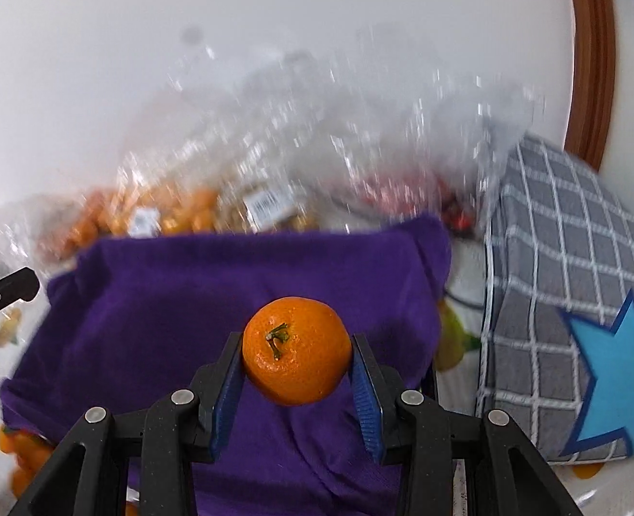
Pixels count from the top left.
Find the depth of the spot at 199,234. Measure in mm. Format: JSON
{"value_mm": 258}
Which sits closer to the camera, the spot at 502,289 or the spot at 264,256, in this frame? Format: JSON
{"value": "spot at 502,289"}
I'd like the distance from the camera to the spot at 244,353. Measure in mm. Format: JSON
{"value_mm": 100}
What distance is the spot at 120,124 from the camera at? Measure in mm. Format: JSON
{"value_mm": 331}
